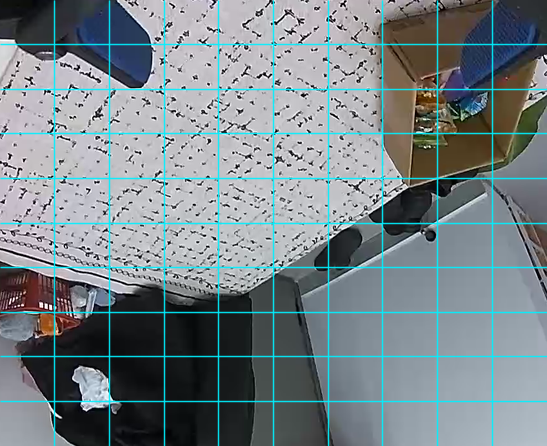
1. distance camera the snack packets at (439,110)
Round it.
2 feet
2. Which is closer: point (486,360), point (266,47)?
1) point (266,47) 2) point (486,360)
1) point (266,47)
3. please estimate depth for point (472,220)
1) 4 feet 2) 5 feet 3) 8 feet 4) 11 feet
2) 5 feet
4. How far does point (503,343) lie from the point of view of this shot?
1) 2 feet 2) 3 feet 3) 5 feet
3) 5 feet
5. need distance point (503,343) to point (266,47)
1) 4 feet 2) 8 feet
1) 4 feet
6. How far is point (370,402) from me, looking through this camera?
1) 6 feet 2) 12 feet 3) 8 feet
1) 6 feet
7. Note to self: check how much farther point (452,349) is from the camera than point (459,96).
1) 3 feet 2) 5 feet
1) 3 feet
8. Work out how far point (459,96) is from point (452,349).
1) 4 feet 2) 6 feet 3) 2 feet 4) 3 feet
1) 4 feet
